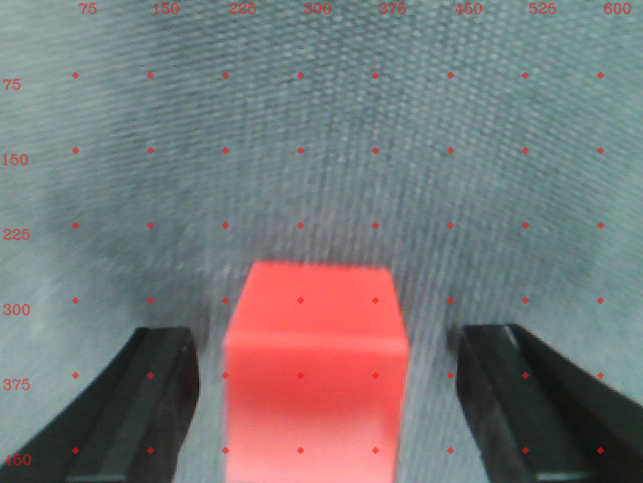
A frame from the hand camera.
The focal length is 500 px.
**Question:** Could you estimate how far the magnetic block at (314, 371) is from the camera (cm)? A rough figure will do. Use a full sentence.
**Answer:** Measured from the camera, the magnetic block at (314, 371) is 9 cm away.

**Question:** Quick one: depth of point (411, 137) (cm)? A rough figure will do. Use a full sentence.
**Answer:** The distance between the lens and point (411, 137) is 10 cm.

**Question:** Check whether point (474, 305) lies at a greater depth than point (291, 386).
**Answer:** Yes.

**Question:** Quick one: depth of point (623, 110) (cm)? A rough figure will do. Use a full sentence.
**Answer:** Looking through the camera, point (623, 110) is about 10 cm away.

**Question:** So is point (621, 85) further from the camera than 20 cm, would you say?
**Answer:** No.

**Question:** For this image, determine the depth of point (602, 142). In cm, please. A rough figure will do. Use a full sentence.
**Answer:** The range from the camera to point (602, 142) is 10 cm.

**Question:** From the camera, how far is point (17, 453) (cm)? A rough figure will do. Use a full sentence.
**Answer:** The camera sees point (17, 453) at a depth of 7 cm.

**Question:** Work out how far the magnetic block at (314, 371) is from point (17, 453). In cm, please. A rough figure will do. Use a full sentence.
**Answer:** Going straight from the magnetic block at (314, 371) to point (17, 453) covers 5 cm.

